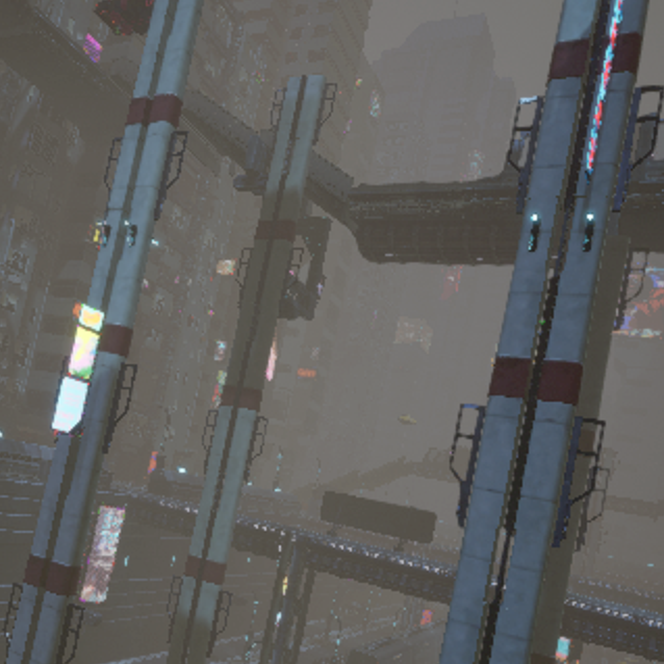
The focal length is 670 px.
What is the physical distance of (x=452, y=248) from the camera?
117 ft

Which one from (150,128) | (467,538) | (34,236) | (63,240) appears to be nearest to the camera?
(467,538)

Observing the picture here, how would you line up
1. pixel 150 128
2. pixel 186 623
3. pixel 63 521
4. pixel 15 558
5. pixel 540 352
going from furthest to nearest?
pixel 15 558
pixel 186 623
pixel 150 128
pixel 63 521
pixel 540 352

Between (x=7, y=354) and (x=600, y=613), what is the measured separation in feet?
137

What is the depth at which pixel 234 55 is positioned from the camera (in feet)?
235

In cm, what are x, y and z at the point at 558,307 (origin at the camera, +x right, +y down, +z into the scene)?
(585, -47, 1863)

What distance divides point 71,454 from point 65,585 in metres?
4.85

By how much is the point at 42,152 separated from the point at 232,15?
2917 centimetres

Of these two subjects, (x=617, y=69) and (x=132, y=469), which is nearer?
(x=617, y=69)

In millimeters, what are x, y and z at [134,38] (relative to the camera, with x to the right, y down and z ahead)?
(-16282, -22944, 57079)

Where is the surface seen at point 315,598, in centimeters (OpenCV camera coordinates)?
(-205, 3115, 7358)

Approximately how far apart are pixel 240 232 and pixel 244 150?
41945 millimetres

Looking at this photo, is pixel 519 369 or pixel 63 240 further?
pixel 63 240

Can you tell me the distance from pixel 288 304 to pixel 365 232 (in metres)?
5.71

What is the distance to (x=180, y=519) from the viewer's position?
1668 inches

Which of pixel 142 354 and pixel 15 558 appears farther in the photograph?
pixel 142 354

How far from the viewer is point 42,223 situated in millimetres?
50090

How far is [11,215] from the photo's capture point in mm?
47490

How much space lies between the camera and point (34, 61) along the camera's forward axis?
44921 mm

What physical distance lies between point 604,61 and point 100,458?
19437 mm

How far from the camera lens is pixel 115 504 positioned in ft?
139

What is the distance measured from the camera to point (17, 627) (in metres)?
22.1

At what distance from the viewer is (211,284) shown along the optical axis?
2874 inches
